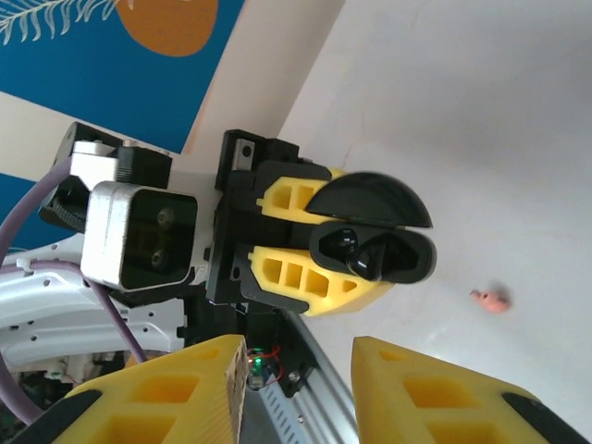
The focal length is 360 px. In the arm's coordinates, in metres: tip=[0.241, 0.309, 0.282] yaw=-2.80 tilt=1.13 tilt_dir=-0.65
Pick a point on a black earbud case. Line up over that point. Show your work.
Black earbud case: pixel (400, 256)
Spot straight below the gripper: (587, 365)
Error right in the image ≈ 0.002 m
Error up in the image ≈ 0.035 m
Image right, in the arm's axes = (cos(yaw), sin(yaw)) = (cos(-2.80), sin(-2.80)) = (-0.942, -0.335)
Image up, in the arm's axes = (-sin(yaw), cos(yaw)) = (0.335, -0.942)
Move = error right × image right + error up × image up = 0.002 × (-0.942, -0.335) + 0.035 × (0.335, -0.942) = (0.010, -0.034) m
Goal = tip + move = (0.241, 0.309) + (0.010, -0.034) = (0.251, 0.275) m
Length of the move = √(0.010² + (-0.034)²) = 0.035 m
Lined up before the move (within 0.02 m)? 0.035 ≥ 0.02, so no
